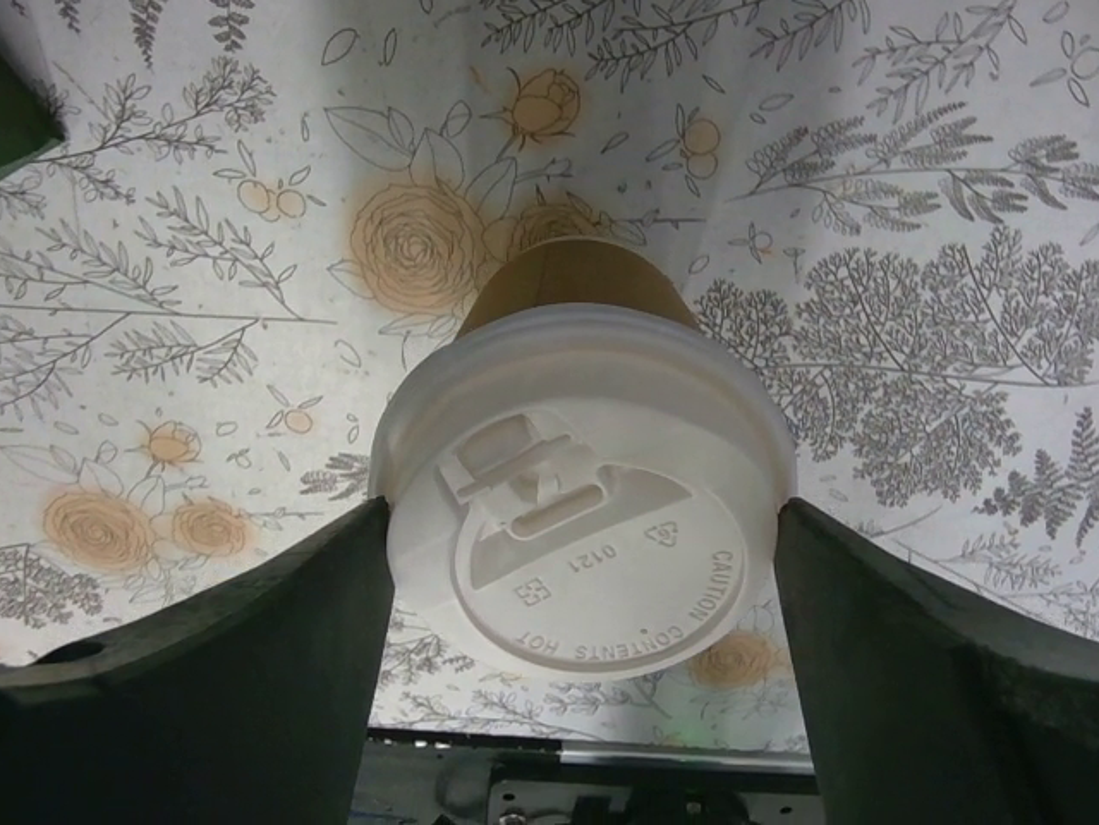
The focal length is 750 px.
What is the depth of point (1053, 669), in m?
0.064
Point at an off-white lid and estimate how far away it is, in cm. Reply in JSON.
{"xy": [584, 476], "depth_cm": 12.9}
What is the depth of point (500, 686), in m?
0.333
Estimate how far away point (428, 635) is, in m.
0.313
